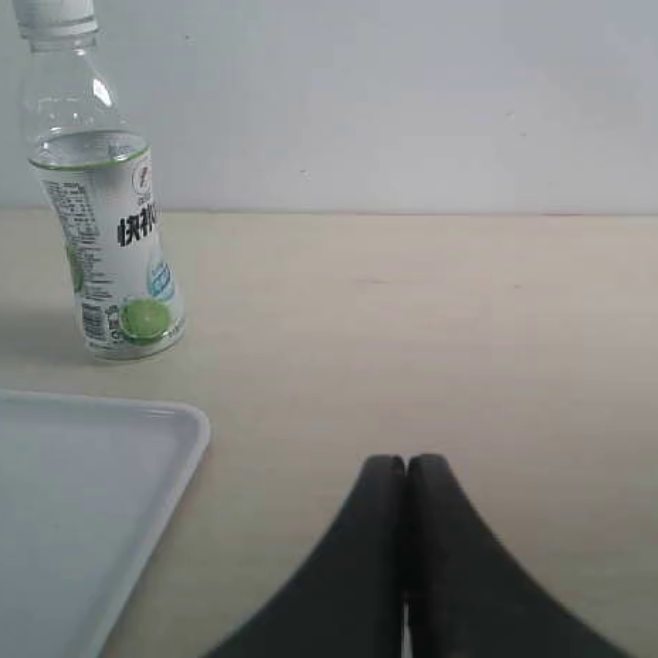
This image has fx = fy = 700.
The gripper must shift which way to line up with the label, left or right?
left

I'd like the distance from the camera to the cap.
approx. 0.345 m

If you want to line up with the cap, is it a left or a right move?
left

In the approach direction, what's the distance between the fingertips and the label?
approx. 0.318 m

